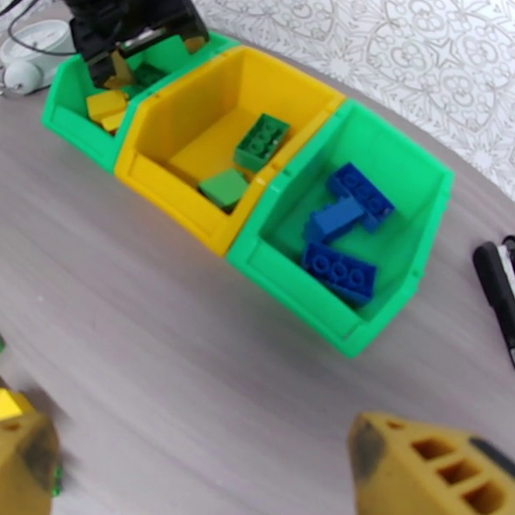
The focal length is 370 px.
Q1. Numbering the items starting from the image's left edge, which gets number 1, the small yellow brick at pixel (103, 104) or the black stapler?
A1. The small yellow brick.

Q2. Looking from the camera, where would a wedge on the small yellow brick at pixel (103, 104) stop it from drifting sideways into the black stapler, left or right?
A2. Right.

Q3. Measuring in pixels up from the bottom edge of the photo, is the black stapler at a greater height than the green brick at pixel (267, 134)?
A3. No.

Q4. Should a hand pushing the green brick at pixel (267, 134) toward the gripper rest on its right side, camera's view?
A4. Yes.

Q5. Which of the gripper's sides, left or right, faces away from the green brick at pixel (267, 134) from the wrist camera's view?
A5. Left.

